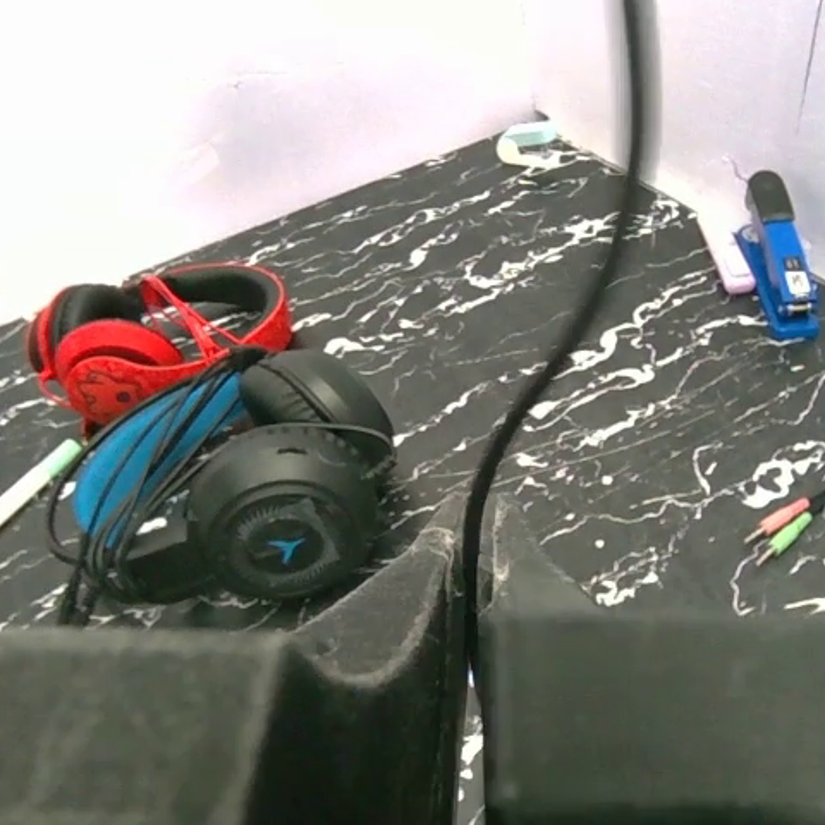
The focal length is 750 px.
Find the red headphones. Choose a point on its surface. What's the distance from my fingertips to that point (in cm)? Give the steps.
Where the fingertips would meet: at (477, 508), depth: about 14.9 cm
Red headphones: at (98, 351), depth: about 50.8 cm
Ahead = object depth - fingertip depth = 50.8 - 14.9 = 35.9 cm
Right of the fingertips: about -27.9 cm
Down from the fingertips: about -6.5 cm
Straight-line distance = sqrt(ahead^2 + right^2 + down^2) = sqrt(35.9^2 + (-27.9)^2 + (-6.5)^2) = 45.9 cm
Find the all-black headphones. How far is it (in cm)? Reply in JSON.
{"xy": [270, 528], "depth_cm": 38.1}
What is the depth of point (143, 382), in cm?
51.6
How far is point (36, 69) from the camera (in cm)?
63.0
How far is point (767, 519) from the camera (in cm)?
42.2
